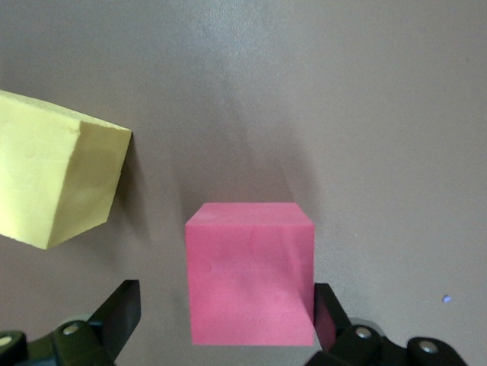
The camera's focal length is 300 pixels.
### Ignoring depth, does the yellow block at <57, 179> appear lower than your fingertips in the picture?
no

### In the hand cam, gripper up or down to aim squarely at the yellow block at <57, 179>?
up

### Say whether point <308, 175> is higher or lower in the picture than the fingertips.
higher

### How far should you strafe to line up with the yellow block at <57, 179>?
left 77 millimeters

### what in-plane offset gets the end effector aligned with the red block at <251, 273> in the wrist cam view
right 13 millimeters; up 25 millimeters

